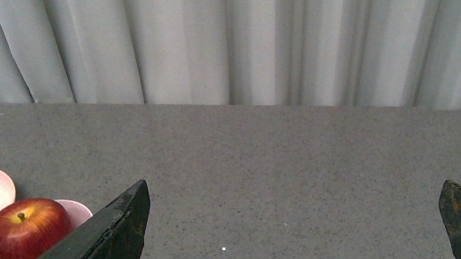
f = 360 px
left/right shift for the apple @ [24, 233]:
239 mm to the left
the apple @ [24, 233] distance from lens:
345 mm
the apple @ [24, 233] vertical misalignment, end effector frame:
209 mm down
